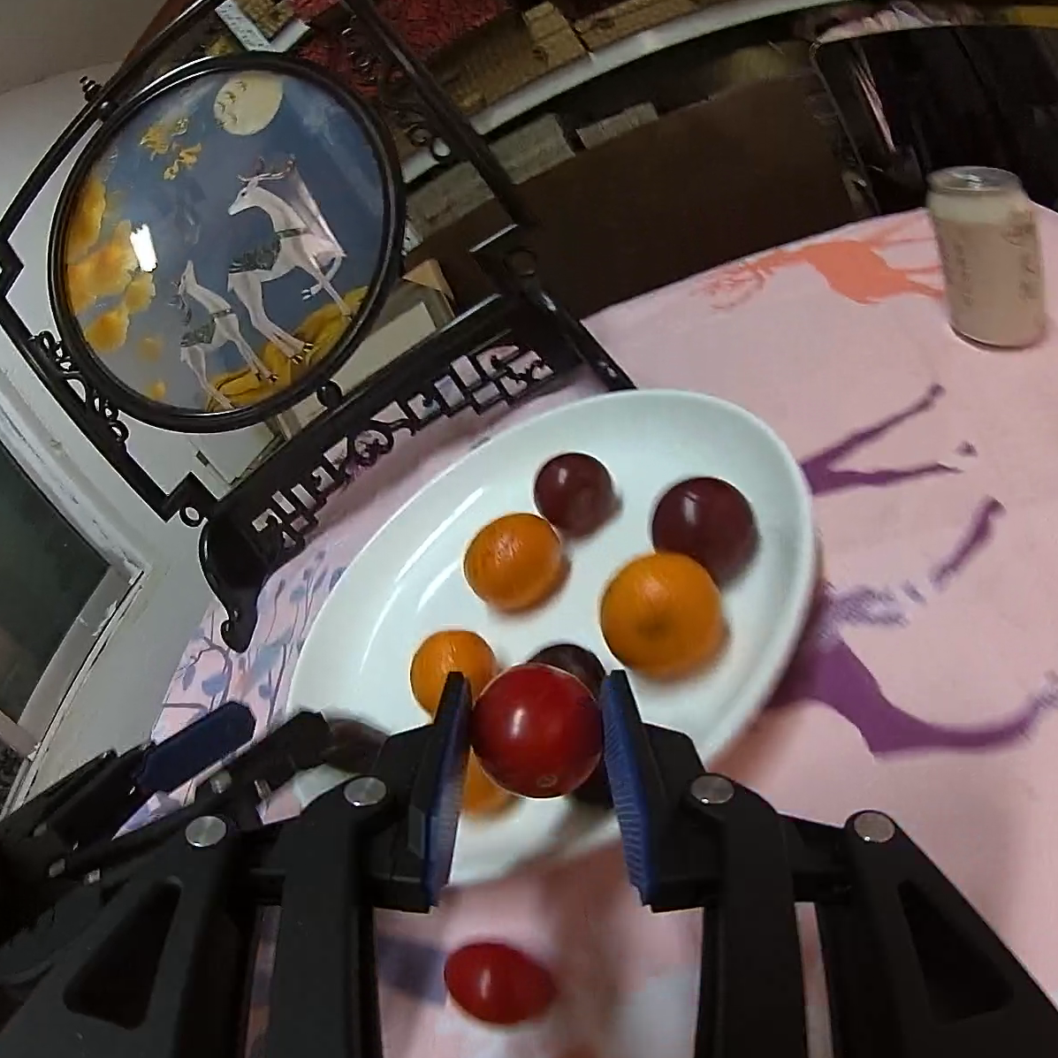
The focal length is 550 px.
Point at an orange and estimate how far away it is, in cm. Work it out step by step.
Pixel: (662, 613)
Edge pixels: (650, 554), (672, 678)
Apparent span = √((672 - 650)² + (678 - 554)²) = 126 px
Actual span ≈ 4.0 cm
Distance = focal length × actual span / apparent span = 550 × 4.0 / 126 = 17.5 cm
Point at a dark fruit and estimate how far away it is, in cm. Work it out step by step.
Pixel: (702, 518)
Edge pixels: (660, 499), (754, 550)
Apparent span = √((754 - 660)² + (550 - 499)²) = 107 px
Actual span ≈ 3.9 cm
Distance = focal length × actual span / apparent span = 550 × 3.9 / 107 = 20.0 cm
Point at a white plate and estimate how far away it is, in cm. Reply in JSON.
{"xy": [402, 589], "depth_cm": 30.8}
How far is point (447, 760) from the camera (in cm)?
8.9
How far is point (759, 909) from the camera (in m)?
0.05
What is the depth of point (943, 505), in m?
0.17
